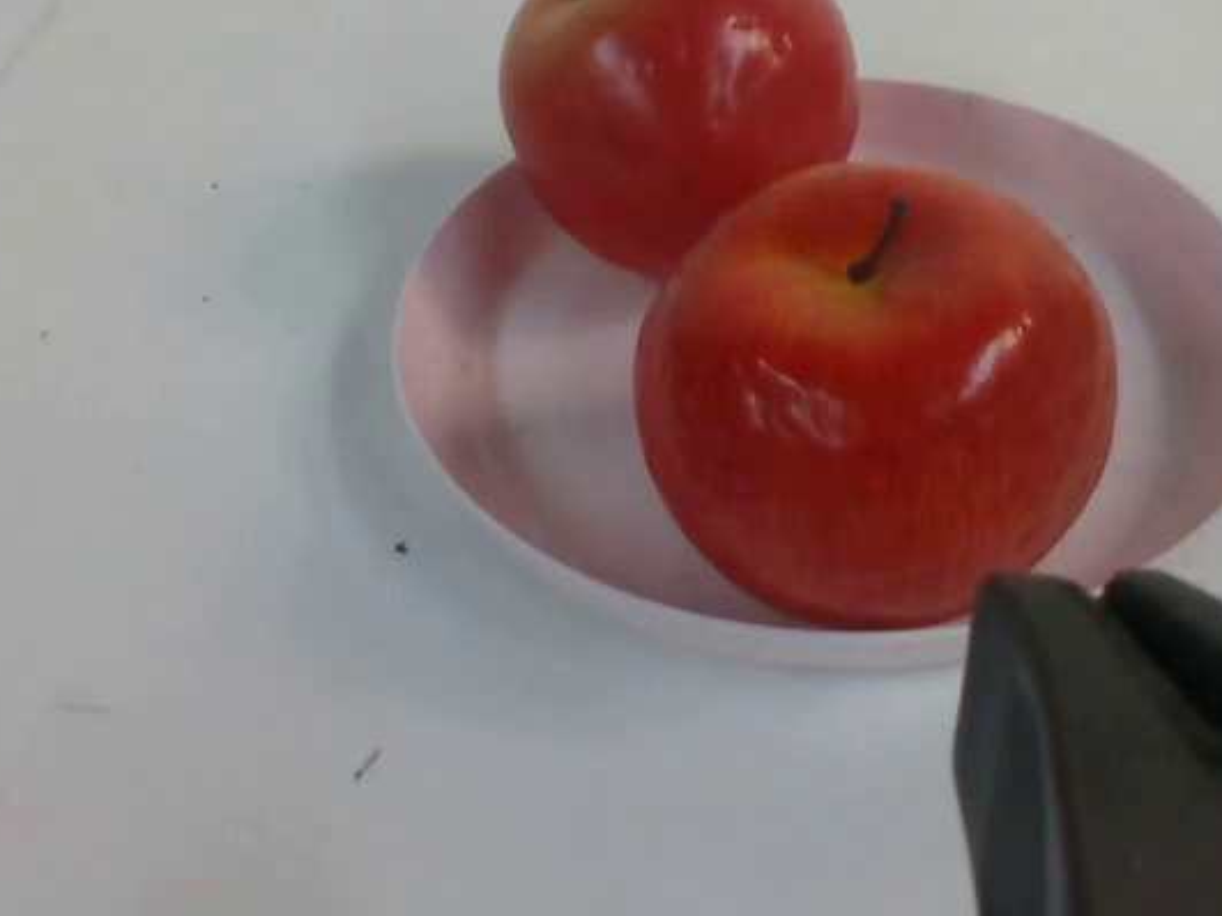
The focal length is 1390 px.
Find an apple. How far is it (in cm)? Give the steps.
Location: (877, 380)
Edge pixels: (712, 559), (1045, 225)
Size in pixels = √((1045 − 712)² + (559 − 225)²) = 472 px
True size ≈ 8.3 cm
Depth = focal length × true size / size in pixels = 1390 × 8.3 / 472 = 24.4 cm
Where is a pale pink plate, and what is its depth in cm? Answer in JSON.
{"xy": [514, 327], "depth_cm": 32.6}
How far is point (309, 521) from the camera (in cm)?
29.6
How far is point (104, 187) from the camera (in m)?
0.393
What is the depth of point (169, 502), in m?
0.303
